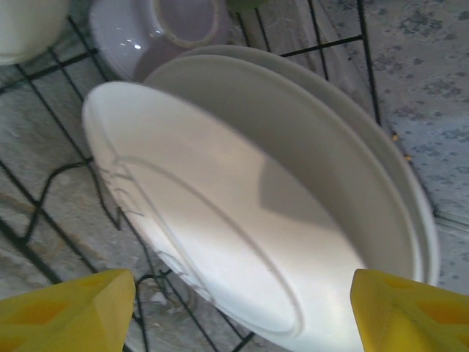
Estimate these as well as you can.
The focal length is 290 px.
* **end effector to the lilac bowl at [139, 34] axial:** 16cm
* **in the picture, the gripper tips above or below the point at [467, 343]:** above
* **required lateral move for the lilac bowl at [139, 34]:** left
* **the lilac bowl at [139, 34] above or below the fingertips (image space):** above
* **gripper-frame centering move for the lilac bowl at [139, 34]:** left 7cm and up 8cm
